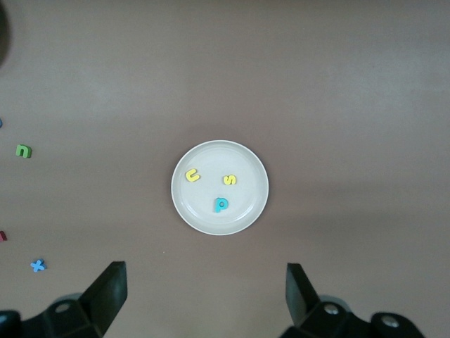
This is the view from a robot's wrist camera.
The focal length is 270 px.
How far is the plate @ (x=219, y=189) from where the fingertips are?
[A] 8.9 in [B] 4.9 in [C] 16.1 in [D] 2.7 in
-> [C]
